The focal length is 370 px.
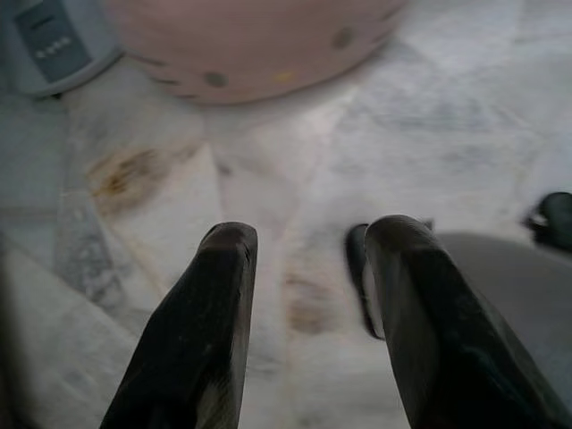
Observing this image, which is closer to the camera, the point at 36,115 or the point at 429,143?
the point at 429,143

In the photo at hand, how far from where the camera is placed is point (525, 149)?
0.594 meters

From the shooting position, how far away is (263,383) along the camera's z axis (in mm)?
665

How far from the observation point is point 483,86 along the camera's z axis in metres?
0.599

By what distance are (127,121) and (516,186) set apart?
27.61 inches

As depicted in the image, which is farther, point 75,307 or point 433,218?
point 75,307

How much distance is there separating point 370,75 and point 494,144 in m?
0.235

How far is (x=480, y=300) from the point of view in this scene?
63 mm

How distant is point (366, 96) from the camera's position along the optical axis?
62.3 centimetres

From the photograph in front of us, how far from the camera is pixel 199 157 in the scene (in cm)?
66.6

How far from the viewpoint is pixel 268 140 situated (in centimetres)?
64.6

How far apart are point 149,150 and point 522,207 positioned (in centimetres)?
65.9

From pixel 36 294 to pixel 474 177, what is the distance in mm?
865

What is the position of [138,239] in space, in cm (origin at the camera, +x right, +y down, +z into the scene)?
(-28.4, 5.3, 68.7)

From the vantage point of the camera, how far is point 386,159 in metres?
0.623

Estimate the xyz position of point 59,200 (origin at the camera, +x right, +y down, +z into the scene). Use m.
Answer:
(-0.456, -0.020, 0.721)

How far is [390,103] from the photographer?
0.619 metres

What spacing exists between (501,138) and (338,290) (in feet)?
1.219

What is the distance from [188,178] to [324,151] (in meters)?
0.254

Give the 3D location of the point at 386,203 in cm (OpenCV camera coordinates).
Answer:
(16.6, -1.3, 62.4)

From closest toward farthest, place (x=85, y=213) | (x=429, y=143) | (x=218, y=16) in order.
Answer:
(x=218, y=16) < (x=429, y=143) < (x=85, y=213)

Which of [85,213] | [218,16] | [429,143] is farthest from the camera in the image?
[85,213]

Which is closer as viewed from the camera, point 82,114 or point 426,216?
point 426,216
